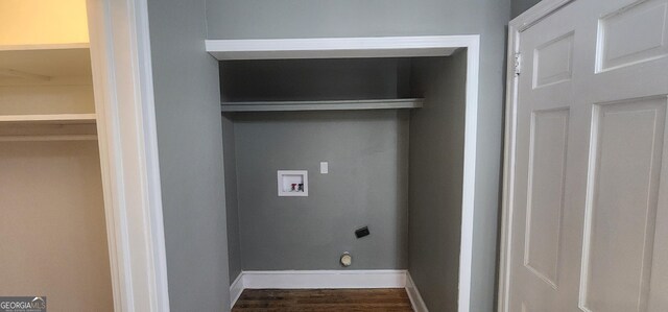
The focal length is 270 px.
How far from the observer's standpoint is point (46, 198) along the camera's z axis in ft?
4.79

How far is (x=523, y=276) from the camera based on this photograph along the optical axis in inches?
48.8

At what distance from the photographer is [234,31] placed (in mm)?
1372

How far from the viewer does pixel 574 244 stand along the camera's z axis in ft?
3.10

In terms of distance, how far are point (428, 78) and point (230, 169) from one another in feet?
6.06

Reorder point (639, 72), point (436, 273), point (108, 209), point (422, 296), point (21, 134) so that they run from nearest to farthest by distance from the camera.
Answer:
1. point (639, 72)
2. point (108, 209)
3. point (21, 134)
4. point (436, 273)
5. point (422, 296)

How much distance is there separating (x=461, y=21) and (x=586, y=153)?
2.71 ft

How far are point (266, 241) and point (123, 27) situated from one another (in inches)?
90.1

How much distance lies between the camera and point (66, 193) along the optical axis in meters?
1.46

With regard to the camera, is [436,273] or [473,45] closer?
[473,45]

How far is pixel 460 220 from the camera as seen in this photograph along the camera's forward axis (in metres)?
1.45

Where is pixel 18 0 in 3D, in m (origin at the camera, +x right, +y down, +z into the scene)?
(-1.49, -0.73, 1.29)

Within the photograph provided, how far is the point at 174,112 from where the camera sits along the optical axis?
106 cm

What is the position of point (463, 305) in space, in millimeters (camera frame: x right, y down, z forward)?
(699, 803, 1469)

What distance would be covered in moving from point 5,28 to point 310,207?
2.23 m

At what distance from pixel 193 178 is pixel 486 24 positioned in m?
1.58

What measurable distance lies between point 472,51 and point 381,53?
438mm

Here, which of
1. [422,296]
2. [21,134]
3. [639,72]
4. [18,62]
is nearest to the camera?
[639,72]

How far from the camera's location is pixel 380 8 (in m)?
1.35

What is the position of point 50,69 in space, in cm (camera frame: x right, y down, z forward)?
(-127, -39, 122)

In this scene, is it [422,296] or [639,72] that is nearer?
[639,72]

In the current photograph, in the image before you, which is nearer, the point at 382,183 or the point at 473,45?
the point at 473,45

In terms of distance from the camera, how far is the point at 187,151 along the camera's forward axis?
116 centimetres
